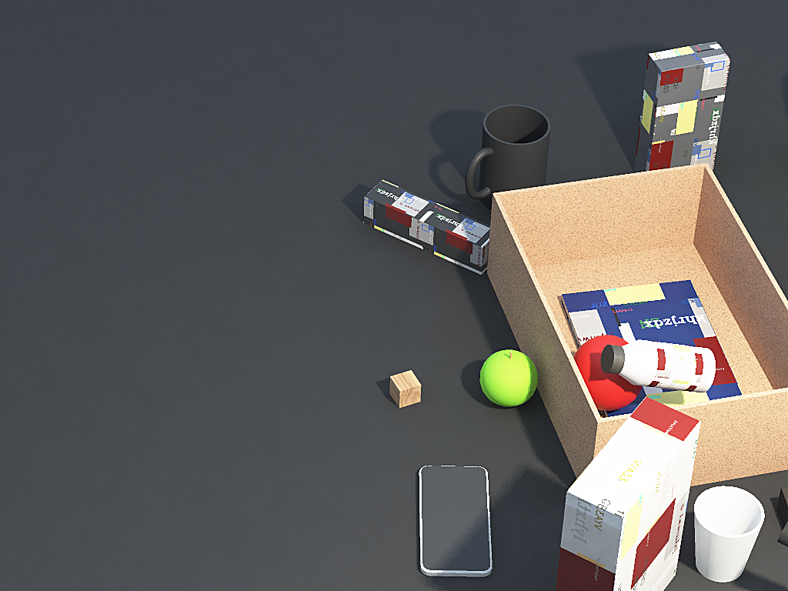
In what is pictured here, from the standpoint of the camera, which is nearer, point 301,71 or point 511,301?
point 511,301

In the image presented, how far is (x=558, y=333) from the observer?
2370 millimetres

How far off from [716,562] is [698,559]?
2.8 centimetres

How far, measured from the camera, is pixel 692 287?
259.3cm

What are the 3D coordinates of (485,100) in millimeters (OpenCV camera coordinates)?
(117, -251, 2879)

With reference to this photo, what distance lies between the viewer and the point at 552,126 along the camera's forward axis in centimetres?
284.1

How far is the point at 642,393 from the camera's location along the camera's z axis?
8.062ft

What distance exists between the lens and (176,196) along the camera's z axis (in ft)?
8.907

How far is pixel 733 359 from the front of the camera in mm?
2519

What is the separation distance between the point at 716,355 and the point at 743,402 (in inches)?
8.03

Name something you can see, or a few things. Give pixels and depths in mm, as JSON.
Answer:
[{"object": "mug", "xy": [510, 152], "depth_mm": 2642}, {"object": "cup", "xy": [726, 531], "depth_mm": 2294}]

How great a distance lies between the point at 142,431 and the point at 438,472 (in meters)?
0.324

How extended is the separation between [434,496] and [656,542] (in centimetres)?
27.5

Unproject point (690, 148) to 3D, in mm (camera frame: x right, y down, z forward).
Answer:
(362, -179, 2727)

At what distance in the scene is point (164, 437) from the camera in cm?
240.7

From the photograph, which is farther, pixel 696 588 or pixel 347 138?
pixel 347 138

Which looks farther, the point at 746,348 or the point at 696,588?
the point at 746,348

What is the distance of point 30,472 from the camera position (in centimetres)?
236.2
